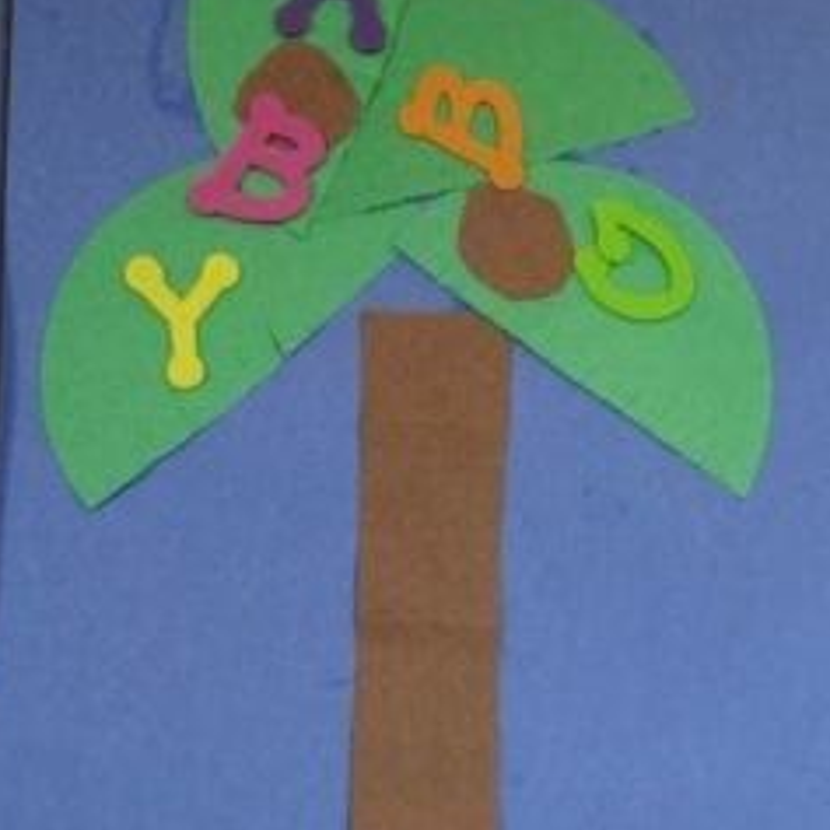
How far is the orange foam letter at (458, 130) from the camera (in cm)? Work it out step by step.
Opposite edges: (400, 109), (524, 181)
True size ≈ 4.6 cm
Size in the image = √((524 - 400)² + (181 - 109)²) = 143 px
Focal length ≈ 1560 px
Depth = focal length × true size / size in the image = 1560 × 4.6 / 143 = 50.2 cm
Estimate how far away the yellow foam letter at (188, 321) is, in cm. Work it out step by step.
Opposite edges: (203, 261), (202, 383)
True size ≈ 3.7 cm
Size in the image = √((203 - 202)² + (383 - 261)²) = 122 px
Depth = focal length × true size / size in the image = 1560 × 3.7 / 122 = 47.3 cm
